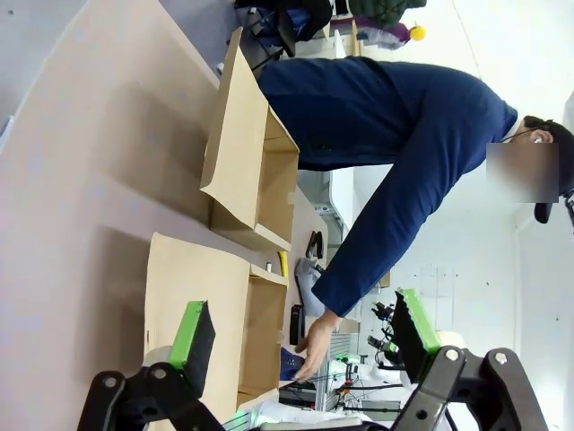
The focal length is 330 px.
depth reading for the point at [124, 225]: 370 mm.
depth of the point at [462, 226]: 3390 mm.
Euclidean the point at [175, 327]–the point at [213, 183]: 170 mm.
